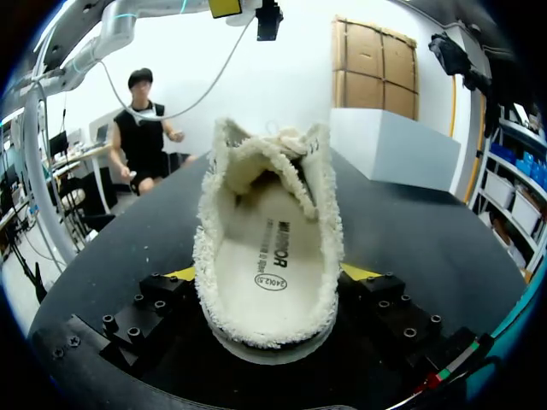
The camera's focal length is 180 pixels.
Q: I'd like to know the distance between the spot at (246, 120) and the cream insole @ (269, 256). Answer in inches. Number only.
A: 59.2
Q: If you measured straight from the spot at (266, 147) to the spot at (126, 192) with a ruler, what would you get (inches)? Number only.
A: 98.5
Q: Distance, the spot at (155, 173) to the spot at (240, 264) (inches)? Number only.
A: 53.2
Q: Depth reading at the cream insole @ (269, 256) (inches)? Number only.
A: 4.1
